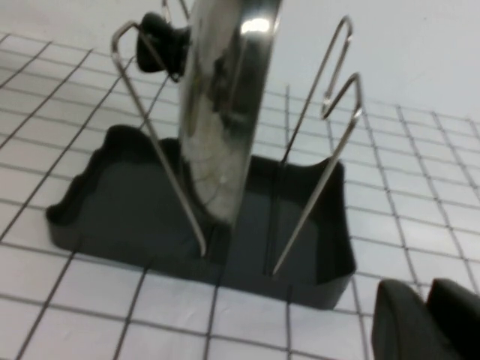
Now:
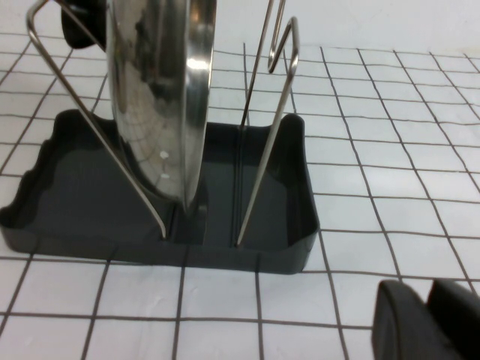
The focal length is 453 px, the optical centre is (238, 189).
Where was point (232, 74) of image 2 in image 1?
[275, 113]
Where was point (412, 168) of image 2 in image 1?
[447, 226]
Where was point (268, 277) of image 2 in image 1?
[299, 310]
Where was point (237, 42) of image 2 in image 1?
[281, 84]
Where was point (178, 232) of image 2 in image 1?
[214, 252]
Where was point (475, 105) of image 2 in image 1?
out of view
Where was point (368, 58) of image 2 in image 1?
[408, 116]
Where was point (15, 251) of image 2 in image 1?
[58, 247]
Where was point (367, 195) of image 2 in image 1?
[400, 245]
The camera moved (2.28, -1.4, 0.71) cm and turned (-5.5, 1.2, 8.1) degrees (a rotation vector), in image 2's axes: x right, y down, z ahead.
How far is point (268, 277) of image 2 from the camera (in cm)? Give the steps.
Match in image 1: (299, 310)
Lens distortion: small
Corrected for the turn = (299, 310) rotated by (5.5, -1.2, -8.1) degrees = (301, 255)
Shift in x = 301 - 268 = 33 px
Pixels from centre = 301 - 238 = 63 px
Depth = (focal length * move right - pixels from centre * move ahead) / shift = (453 * 2.28 - 63 * 0.71) / 33 = (1032.84 - 44.73) / 33 = 988.11 / 33 = 29.9 cm
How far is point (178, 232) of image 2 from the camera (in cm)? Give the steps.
Match in image 1: (214, 252)
Lens distortion: small
Corrected for the turn = (214, 252) rotated by (5.5, -1.2, -8.1) degrees = (211, 212)
Shift in x = 211 - 178 = 33 px
Pixels from centre = 211 - 238 = -27 px
Depth = (focal length * move right - pixels from centre * move ahead) / shift = (453 * 2.28 - (-27) * 0.71) / 33 = (1032.84 - (-19.17)) / 33 = 1052.01 / 33 = 31.9 cm
